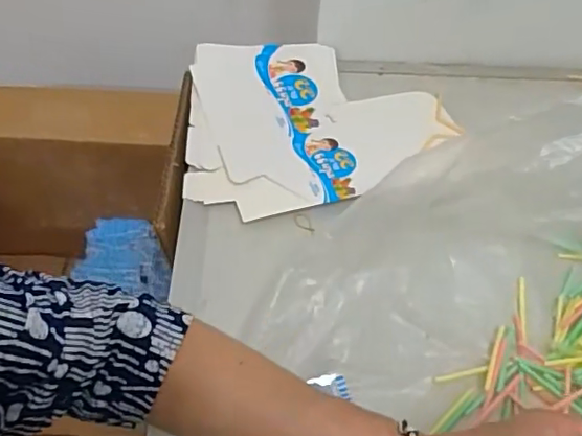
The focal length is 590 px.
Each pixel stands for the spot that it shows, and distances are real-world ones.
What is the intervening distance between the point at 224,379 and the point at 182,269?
0.205 meters

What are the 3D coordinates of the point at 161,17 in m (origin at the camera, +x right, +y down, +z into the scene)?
(-0.245, -0.381, 1.122)

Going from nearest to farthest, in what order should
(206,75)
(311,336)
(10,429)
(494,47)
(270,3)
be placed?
(10,429) < (311,336) < (206,75) < (494,47) < (270,3)

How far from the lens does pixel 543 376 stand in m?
0.441

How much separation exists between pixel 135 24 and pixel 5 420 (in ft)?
3.153

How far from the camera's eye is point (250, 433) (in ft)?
1.076

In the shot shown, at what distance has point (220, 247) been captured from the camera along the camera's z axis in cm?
53.0

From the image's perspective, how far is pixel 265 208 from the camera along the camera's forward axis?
0.544m

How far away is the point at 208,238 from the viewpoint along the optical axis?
1.769 ft

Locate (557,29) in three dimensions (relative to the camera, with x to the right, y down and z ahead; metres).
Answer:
(0.351, -0.248, 0.768)

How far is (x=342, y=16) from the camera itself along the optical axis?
0.839 m

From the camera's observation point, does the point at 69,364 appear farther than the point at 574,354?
No

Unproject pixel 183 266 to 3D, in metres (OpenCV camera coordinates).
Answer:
(-0.095, 0.043, 0.522)

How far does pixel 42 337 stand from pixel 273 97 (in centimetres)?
42.8

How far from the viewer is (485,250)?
1.706 feet

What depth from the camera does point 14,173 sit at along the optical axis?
2.680 ft

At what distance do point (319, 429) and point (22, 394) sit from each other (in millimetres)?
159

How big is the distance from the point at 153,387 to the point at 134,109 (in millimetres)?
576

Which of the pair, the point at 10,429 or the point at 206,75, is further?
the point at 206,75

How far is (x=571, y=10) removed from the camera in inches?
29.42

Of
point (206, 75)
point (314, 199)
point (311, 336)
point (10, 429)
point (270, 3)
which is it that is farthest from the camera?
point (270, 3)

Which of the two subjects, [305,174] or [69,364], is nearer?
[69,364]

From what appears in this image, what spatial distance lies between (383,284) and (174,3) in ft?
2.750
